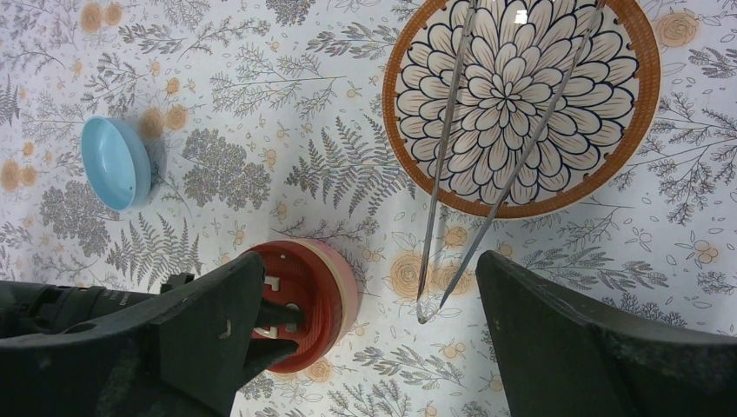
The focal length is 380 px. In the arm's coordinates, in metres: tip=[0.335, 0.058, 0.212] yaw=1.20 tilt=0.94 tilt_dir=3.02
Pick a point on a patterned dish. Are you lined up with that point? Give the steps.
Patterned dish: pixel (526, 35)
Going straight down, the gripper lands at: (446, 236)
Offset right in the picture ≈ 0.071 m
Offset up in the picture ≈ 0.171 m
Picture right, in the arm's axes = (cos(yaw), sin(yaw)) = (cos(1.20), sin(1.20)) = (0.362, 0.932)
Picture up, in the arm's axes = (-sin(yaw), cos(yaw)) = (-0.932, 0.362)
Move = offset right × picture right + offset up × picture up = 0.071 × (0.362, 0.932) + 0.171 × (-0.932, 0.362) = (-0.134, 0.128) m
Goal = tip + move = (0.335, 0.058) + (-0.134, 0.128) = (0.201, 0.186) m
Length of the move = √((-0.134)² + 0.128²) = 0.185 m
Lined up (within 0.02 m)? 0.185 ≥ 0.02, so no
